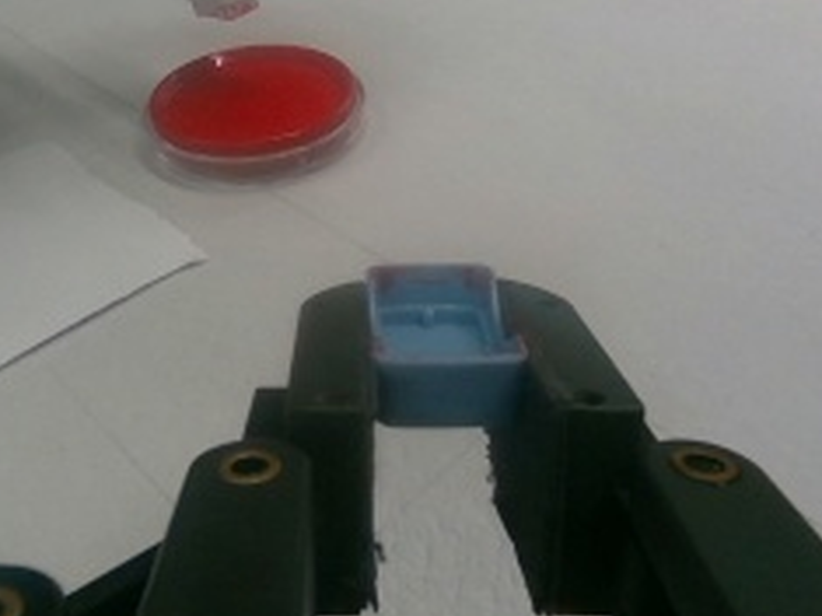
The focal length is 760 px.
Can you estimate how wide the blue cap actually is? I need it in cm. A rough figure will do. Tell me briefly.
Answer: Around 2 centimeters across.
